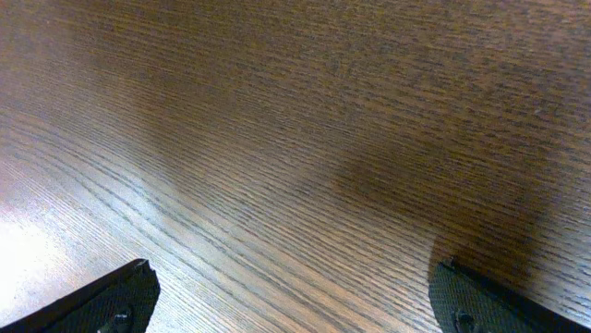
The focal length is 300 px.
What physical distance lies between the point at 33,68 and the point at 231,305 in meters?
0.197

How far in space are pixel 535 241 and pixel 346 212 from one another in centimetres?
5.3

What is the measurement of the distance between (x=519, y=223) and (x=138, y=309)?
0.111 meters

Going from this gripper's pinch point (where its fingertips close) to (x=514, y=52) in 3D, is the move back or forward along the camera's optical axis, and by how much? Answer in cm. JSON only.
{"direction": "back", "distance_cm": 1.8}

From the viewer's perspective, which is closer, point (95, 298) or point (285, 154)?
point (95, 298)

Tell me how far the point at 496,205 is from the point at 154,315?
0.588 feet

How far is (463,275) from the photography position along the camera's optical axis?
0.080 meters

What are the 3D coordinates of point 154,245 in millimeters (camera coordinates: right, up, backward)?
(-74, -43, -160)

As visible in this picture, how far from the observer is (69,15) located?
16.5cm

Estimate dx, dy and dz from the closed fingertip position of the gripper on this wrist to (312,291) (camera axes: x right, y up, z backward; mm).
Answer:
(8, -15, -23)

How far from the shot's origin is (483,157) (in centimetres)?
8.4

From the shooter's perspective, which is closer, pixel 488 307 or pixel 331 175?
pixel 488 307

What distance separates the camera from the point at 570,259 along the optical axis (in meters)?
0.078

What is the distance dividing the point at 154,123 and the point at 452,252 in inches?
5.38

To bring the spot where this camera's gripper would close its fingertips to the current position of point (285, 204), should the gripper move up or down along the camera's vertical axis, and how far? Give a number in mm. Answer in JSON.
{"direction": "up", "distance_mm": 20}

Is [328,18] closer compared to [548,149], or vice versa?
[548,149]

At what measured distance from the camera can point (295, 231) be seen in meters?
0.117

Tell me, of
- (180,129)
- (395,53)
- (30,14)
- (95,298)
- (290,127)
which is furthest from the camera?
(30,14)

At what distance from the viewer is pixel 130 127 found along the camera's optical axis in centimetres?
15.5

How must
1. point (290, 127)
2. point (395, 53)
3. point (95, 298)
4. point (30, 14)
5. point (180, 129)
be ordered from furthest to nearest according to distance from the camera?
point (30, 14) → point (180, 129) → point (290, 127) → point (395, 53) → point (95, 298)

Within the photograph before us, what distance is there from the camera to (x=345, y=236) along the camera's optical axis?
107mm

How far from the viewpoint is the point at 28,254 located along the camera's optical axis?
242 millimetres

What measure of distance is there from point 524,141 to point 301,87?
68 millimetres

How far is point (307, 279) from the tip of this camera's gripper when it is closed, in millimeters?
26

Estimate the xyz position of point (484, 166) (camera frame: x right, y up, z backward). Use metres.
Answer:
(0.054, 0.000, -0.084)

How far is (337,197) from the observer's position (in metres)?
0.106

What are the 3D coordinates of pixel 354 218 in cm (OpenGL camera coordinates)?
(2.1, -1.9, -10.5)
